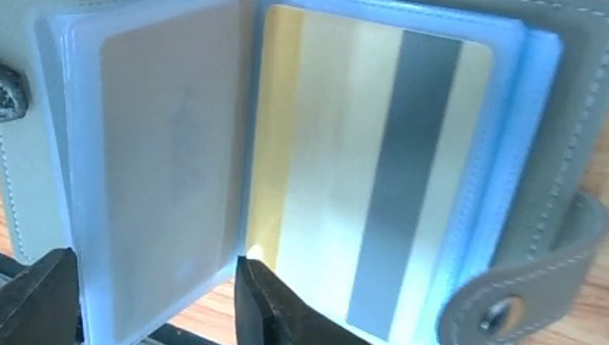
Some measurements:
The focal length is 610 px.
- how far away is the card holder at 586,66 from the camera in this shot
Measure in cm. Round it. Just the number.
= 14
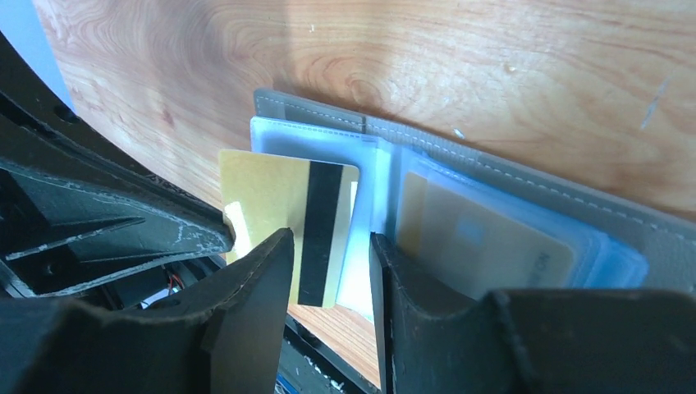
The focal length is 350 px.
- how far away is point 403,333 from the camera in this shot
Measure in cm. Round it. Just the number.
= 6
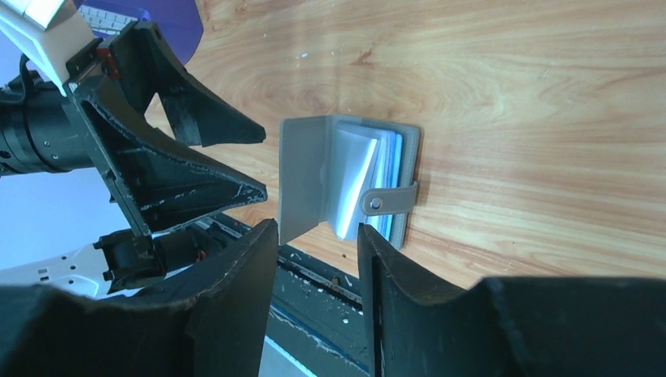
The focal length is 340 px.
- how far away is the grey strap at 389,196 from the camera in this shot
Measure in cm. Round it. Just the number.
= 25
